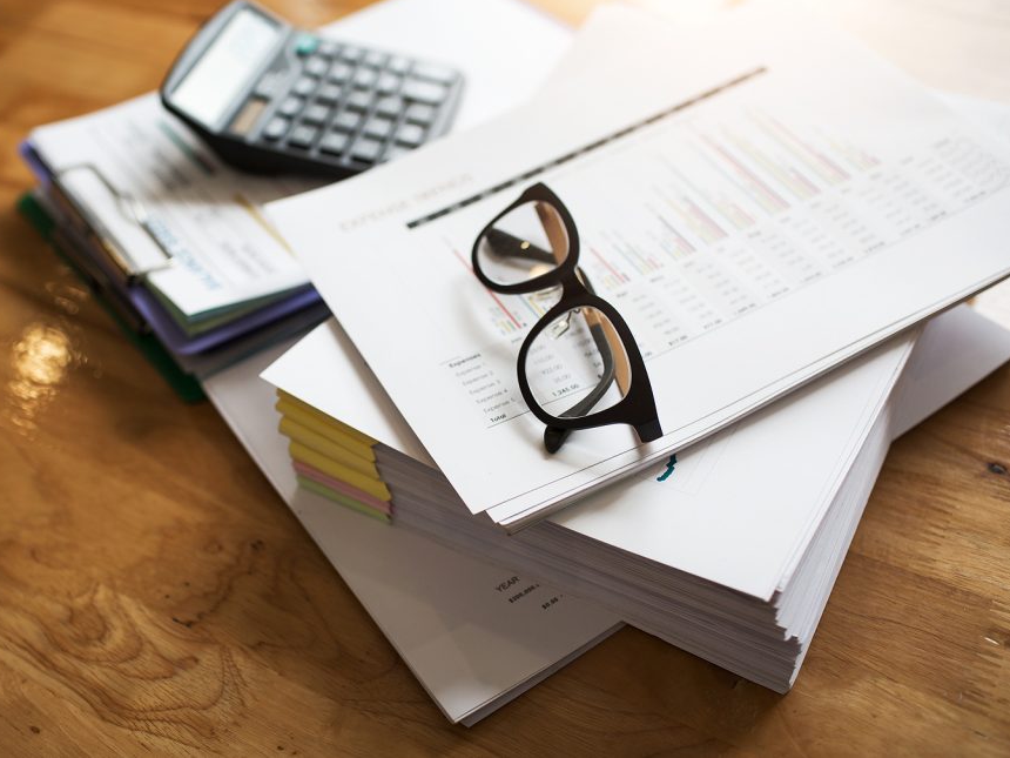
Based on the photo, the length of the eyeglasses is estimated at 5.6 inches.
At full length, the calculator measures close to 7.5 inches.
The depth of the eyeglasses is 29.4 inches.
The picture puts the purple folder at (157, 308) at a depth of 33.3 inches.
